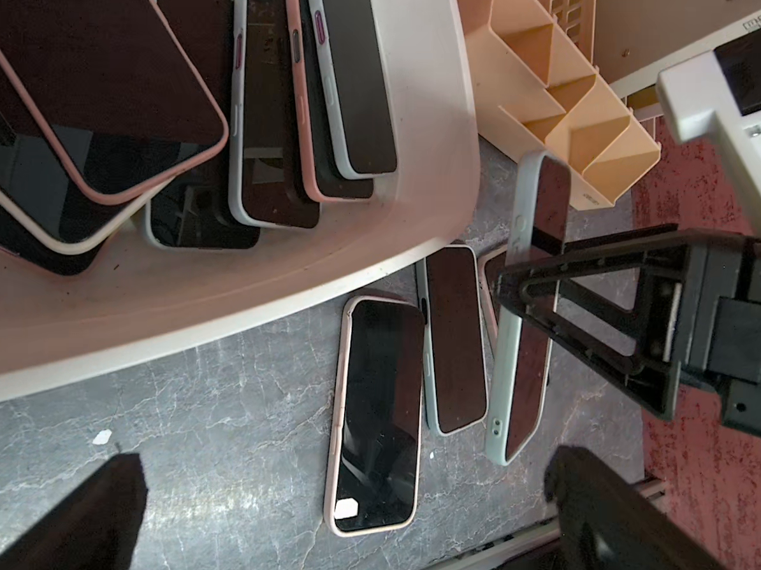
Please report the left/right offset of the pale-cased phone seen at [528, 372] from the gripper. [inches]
Right 3.7in
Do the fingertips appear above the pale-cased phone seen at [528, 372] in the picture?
No
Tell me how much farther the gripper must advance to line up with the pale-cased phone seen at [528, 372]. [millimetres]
Around 107mm
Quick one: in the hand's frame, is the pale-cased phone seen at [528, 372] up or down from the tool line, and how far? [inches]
Down 3.1in
